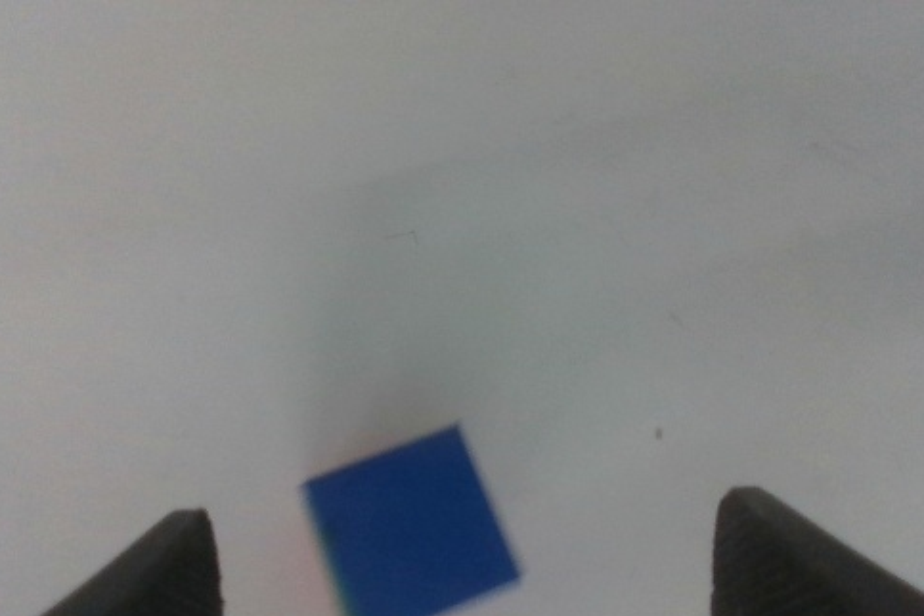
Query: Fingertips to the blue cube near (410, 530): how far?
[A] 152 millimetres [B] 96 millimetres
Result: A
